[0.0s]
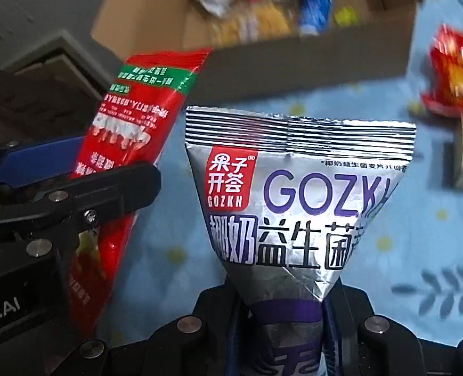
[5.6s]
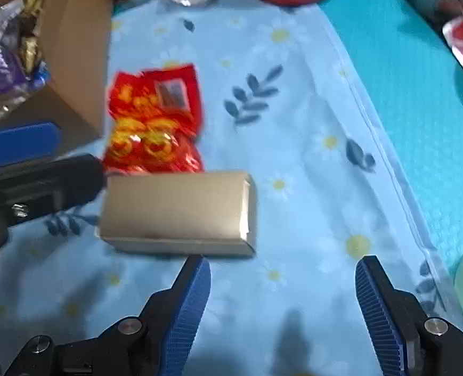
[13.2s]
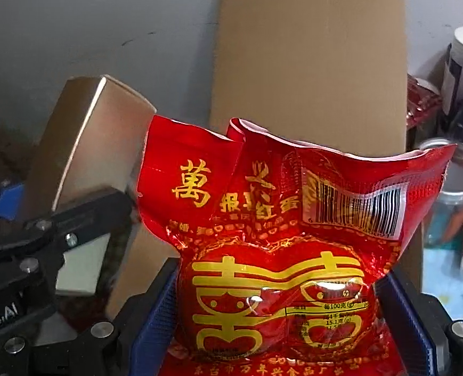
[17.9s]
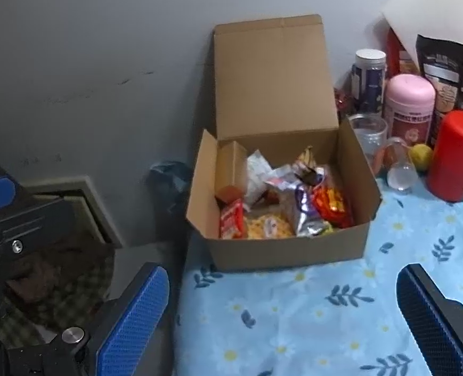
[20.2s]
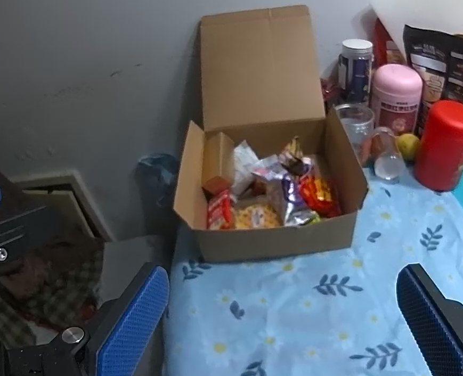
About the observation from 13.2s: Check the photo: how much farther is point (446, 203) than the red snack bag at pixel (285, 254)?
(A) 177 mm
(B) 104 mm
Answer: A
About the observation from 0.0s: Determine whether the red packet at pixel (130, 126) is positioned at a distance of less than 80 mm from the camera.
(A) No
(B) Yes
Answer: A
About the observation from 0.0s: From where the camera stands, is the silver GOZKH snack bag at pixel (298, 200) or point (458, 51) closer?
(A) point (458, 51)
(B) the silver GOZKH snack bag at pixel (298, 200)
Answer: B
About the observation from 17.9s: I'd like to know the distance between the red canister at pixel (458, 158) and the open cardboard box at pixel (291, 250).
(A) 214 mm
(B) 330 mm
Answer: B
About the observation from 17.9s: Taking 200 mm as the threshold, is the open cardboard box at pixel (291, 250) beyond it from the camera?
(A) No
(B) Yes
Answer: B
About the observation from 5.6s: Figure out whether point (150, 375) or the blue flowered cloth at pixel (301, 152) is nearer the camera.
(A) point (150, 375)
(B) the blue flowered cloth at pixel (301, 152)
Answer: A
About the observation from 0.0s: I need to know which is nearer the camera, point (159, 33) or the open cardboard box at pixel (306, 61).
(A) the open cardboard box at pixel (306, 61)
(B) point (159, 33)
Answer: A
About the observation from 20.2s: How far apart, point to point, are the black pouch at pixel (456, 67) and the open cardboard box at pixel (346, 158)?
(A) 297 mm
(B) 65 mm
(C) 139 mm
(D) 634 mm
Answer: A
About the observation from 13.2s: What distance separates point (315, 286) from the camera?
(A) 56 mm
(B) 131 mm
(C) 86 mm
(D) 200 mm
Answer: C
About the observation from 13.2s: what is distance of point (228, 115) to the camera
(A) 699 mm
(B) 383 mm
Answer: B
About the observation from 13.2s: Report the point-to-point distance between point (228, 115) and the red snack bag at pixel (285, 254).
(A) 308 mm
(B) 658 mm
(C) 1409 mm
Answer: A
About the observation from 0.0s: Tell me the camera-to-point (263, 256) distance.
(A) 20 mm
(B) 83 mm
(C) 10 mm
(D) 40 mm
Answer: B
